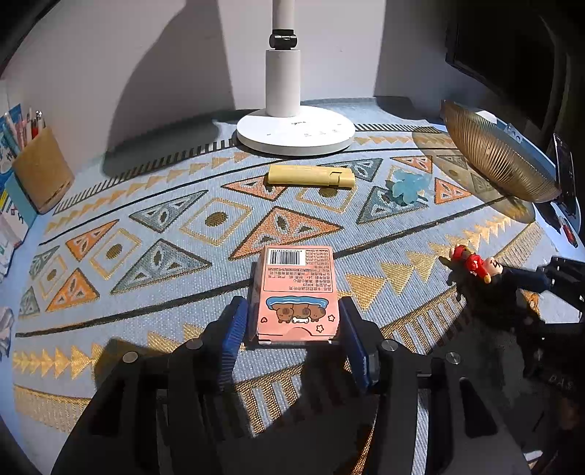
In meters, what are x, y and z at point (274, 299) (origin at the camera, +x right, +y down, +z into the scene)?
(-0.008, 0.028, 0.110)

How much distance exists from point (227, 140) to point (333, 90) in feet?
0.733

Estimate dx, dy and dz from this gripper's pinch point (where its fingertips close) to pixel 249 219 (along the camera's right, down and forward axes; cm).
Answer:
(-3.2, -5.4, 4.4)

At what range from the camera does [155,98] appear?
0.812 ft

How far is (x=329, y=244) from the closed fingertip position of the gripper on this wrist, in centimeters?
5.2

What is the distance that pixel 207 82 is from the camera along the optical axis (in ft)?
0.861

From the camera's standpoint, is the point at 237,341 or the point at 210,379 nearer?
the point at 210,379

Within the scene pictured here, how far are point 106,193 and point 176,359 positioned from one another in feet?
0.848

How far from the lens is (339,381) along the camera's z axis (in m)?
0.099

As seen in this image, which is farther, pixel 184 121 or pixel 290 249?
pixel 184 121

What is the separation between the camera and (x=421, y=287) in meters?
0.134

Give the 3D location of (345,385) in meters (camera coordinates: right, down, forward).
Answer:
(0.029, 0.074, 0.098)

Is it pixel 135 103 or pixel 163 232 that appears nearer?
pixel 163 232

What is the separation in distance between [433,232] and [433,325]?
0.086m

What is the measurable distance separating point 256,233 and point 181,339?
3.59 inches

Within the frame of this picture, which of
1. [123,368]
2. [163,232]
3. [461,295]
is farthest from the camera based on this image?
[163,232]

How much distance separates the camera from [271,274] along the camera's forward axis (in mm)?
119

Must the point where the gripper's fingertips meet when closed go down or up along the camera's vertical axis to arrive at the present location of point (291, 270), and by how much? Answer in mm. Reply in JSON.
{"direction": "up", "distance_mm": 20}

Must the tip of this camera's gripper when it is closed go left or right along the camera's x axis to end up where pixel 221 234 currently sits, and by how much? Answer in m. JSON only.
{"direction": "left", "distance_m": 0.052}

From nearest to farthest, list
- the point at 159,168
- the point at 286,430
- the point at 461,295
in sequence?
the point at 286,430, the point at 461,295, the point at 159,168

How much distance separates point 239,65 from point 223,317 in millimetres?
350

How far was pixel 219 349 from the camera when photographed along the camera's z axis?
7.5 cm

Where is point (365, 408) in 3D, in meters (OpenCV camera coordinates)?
(0.039, 0.085, 0.088)

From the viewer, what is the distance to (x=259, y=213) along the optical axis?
0.177 m

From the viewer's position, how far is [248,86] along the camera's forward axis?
0.291 meters

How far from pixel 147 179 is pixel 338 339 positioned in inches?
10.07

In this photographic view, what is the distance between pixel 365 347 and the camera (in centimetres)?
7.7
